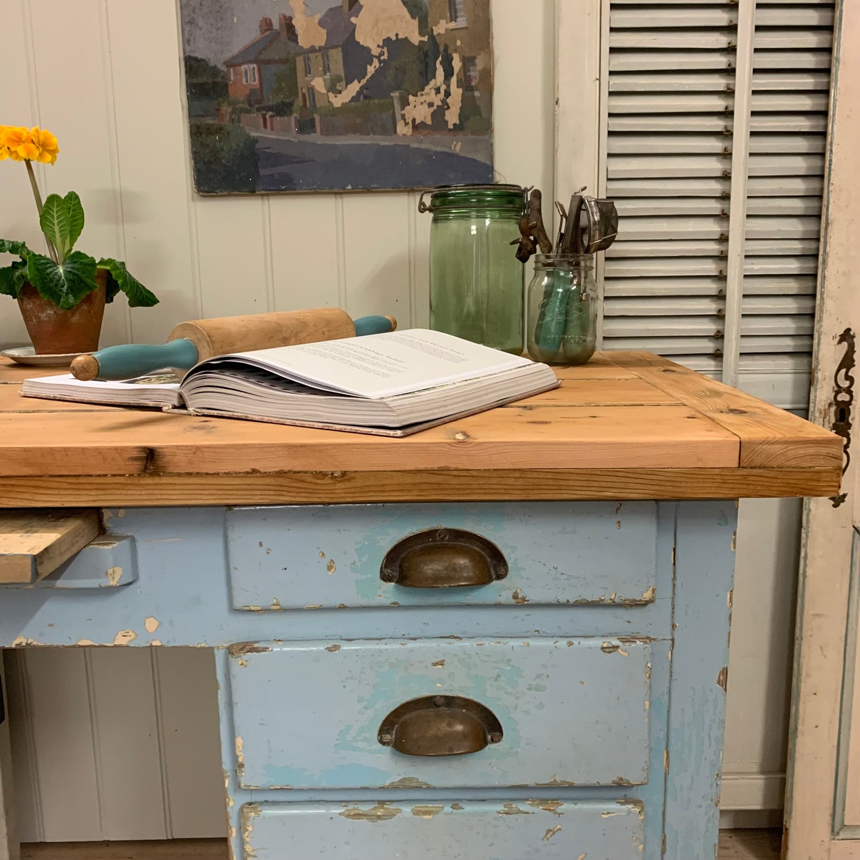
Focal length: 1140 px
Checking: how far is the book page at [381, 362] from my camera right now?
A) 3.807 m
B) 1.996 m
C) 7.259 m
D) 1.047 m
D) 1.047 m
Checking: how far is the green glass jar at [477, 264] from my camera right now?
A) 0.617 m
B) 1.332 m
B) 1.332 m
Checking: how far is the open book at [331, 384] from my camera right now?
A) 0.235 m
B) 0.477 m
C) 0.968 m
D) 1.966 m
C) 0.968 m
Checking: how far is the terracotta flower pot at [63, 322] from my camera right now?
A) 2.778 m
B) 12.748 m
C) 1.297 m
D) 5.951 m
C) 1.297 m
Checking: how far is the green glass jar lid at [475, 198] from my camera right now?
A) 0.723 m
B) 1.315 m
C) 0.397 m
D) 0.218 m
B) 1.315 m
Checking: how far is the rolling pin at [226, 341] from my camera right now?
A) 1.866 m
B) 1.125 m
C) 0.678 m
B) 1.125 m
